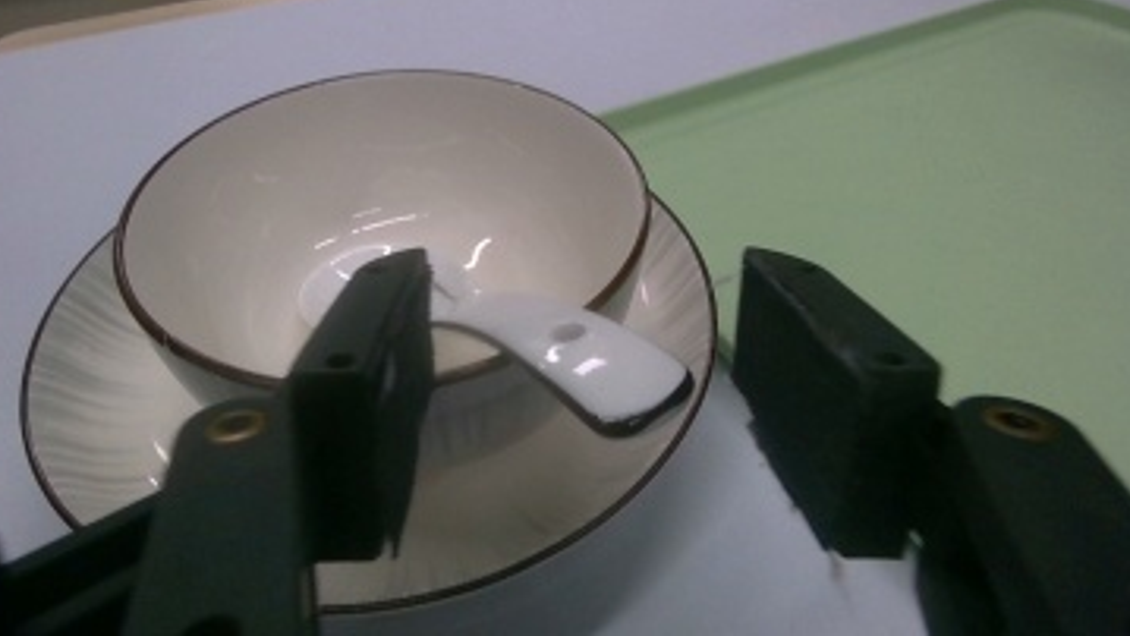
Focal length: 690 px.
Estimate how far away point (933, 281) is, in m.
0.236
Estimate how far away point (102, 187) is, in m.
0.286
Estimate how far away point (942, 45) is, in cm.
38.1
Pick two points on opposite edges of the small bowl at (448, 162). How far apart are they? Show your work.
Actual size ≈ 11.6 cm
Edges: (118, 272), (636, 167)
Size in the image = sqrt((636 - 118)^2 + (272 - 167)^2) = 529 px
